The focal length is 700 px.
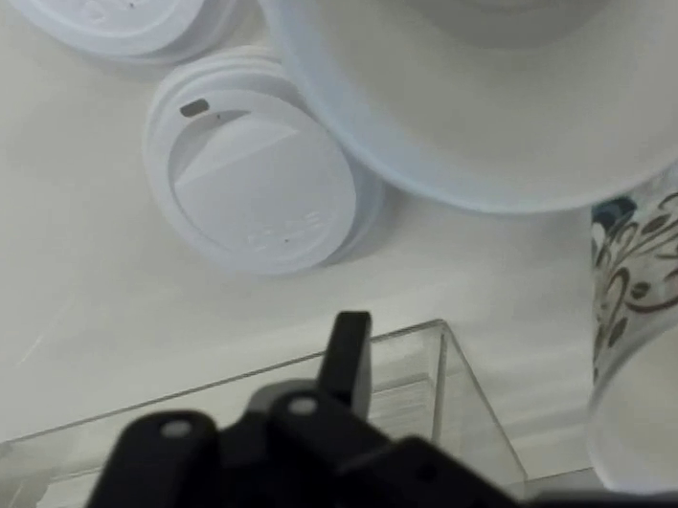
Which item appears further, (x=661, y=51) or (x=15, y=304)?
(x=15, y=304)

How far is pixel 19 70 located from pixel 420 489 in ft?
0.78

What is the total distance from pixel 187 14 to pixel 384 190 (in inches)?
3.48

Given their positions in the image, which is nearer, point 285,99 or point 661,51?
point 661,51

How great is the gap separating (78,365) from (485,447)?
0.20m

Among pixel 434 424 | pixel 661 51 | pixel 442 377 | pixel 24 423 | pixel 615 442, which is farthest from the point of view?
pixel 24 423

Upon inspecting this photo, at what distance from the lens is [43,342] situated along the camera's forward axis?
0.34m

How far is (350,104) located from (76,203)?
0.19 m

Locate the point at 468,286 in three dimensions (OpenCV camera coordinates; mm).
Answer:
(54, 13, 285)

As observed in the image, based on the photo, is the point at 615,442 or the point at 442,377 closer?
the point at 615,442

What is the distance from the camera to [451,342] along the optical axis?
29.9 cm

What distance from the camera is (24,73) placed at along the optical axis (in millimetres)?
267

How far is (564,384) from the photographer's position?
0.31 m

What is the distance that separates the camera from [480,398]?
0.31 m

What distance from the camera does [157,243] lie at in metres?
0.30

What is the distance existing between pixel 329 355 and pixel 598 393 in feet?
0.23

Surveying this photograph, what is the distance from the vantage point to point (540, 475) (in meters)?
0.34

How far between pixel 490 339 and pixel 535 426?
2.30 inches

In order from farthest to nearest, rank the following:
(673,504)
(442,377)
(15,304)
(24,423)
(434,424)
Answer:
(24,423) → (15,304) → (442,377) → (434,424) → (673,504)

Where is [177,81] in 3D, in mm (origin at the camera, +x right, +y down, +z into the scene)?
(-54, -59, 249)

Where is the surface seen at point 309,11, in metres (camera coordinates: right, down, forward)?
(-0.005, -0.044, 0.129)

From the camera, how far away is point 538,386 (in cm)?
31.0

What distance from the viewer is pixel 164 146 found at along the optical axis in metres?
0.25
